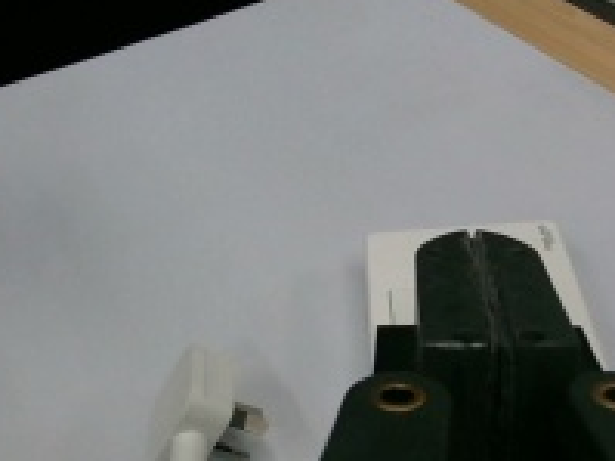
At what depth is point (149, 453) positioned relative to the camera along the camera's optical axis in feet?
0.83

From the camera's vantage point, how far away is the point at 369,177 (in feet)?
1.16

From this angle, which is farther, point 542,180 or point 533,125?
point 533,125

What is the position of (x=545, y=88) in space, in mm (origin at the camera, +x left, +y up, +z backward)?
(-146, 88, -397)

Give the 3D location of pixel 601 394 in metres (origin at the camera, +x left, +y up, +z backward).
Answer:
(-0.032, -0.018, -0.068)

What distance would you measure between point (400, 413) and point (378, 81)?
0.37 meters

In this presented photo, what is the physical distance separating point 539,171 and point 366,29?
0.602ft

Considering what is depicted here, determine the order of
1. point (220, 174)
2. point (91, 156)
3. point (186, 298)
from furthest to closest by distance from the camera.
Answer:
1. point (91, 156)
2. point (220, 174)
3. point (186, 298)

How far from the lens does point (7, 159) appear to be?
402mm

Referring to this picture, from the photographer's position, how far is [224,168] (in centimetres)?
37.4

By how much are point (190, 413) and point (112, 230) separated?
0.15m

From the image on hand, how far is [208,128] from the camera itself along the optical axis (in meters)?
0.40

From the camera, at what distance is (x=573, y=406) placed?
0.221 ft

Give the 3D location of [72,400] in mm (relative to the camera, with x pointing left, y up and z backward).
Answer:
(91, -67, -280)

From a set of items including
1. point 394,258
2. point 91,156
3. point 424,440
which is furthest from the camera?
point 91,156

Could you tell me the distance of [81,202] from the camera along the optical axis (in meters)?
0.37

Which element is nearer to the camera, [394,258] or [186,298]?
[394,258]

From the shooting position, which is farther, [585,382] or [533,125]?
[533,125]

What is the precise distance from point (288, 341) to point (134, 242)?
0.10m

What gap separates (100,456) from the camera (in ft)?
0.85

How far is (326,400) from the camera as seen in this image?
263 mm

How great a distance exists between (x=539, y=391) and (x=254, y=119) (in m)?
0.34

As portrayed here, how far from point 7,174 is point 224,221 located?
0.429ft
